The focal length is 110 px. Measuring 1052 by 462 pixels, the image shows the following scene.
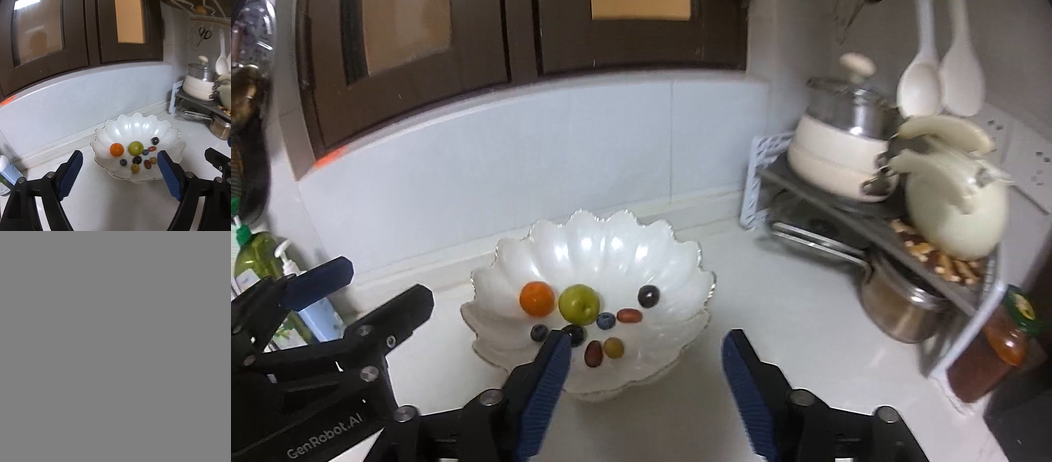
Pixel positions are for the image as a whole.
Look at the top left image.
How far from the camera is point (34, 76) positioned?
29.3cm

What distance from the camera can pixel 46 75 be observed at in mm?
314

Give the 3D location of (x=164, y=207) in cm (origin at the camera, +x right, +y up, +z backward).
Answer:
(12.0, -22.9, -19.9)

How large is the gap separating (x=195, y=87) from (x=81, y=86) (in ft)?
1.46

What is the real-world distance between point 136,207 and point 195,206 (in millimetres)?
249

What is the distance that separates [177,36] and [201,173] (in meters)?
0.62

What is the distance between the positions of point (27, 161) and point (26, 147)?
60 mm

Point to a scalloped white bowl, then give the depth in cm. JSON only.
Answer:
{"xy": [136, 123], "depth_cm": 44.4}

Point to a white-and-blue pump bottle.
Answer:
(6, 168)

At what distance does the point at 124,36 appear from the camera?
39.6 cm

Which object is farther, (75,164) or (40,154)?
(40,154)

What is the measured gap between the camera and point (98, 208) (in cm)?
21.7

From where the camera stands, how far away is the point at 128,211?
0.20m

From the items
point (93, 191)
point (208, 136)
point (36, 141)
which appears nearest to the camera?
point (93, 191)

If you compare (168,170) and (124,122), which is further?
(124,122)

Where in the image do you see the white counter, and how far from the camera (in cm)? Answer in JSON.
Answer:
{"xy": [121, 209], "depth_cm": 21.2}

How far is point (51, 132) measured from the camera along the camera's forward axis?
340 millimetres

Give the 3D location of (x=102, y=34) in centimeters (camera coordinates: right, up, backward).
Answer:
(-4.9, 29.7, -34.4)

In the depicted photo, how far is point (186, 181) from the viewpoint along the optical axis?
2.41 inches

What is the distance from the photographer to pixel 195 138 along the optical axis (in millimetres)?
385
